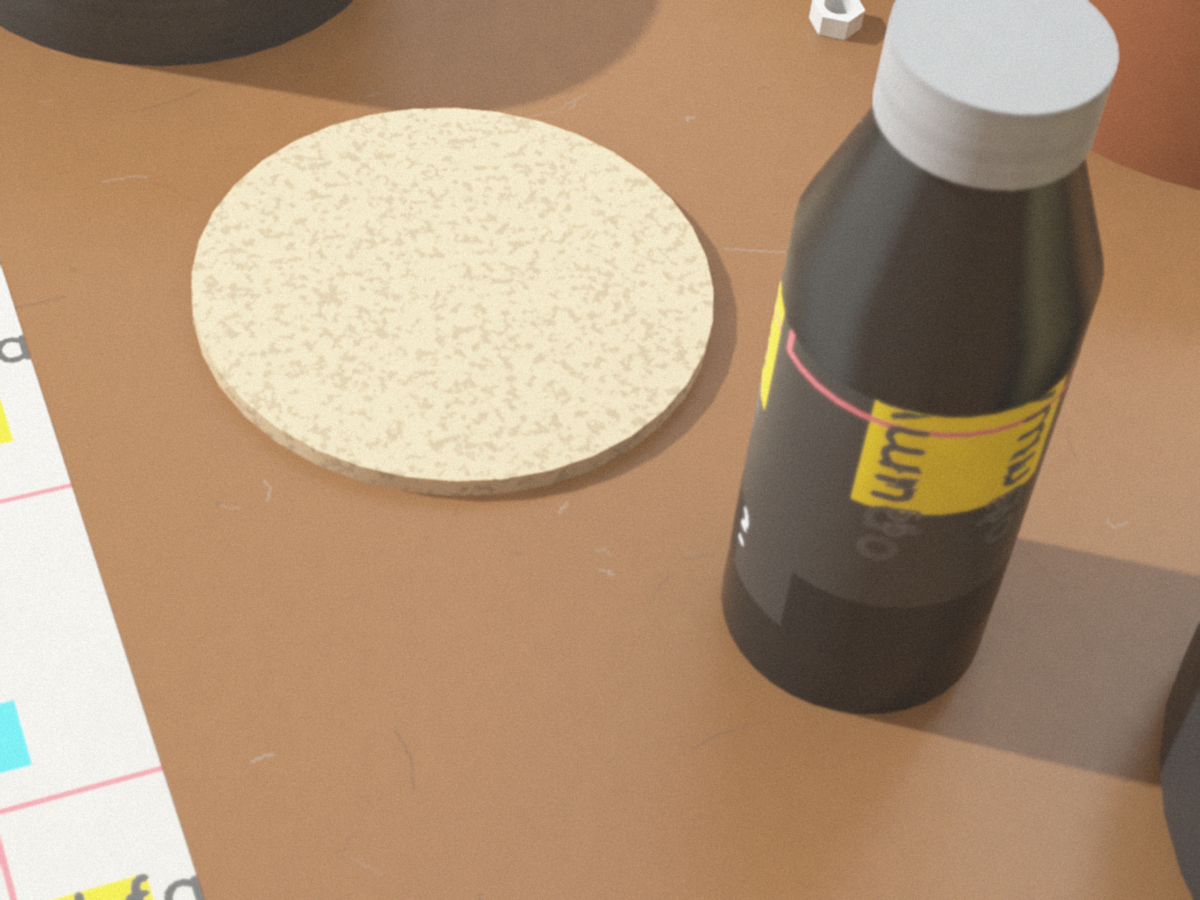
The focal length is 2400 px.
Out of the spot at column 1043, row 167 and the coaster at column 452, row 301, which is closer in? The spot at column 1043, row 167
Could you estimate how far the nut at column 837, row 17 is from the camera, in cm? About 49.8cm
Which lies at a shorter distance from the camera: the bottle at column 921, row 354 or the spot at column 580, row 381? The bottle at column 921, row 354
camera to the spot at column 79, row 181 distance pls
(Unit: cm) About 45.5cm
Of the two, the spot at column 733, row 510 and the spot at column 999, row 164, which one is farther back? The spot at column 733, row 510
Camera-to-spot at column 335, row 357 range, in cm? About 42.5cm
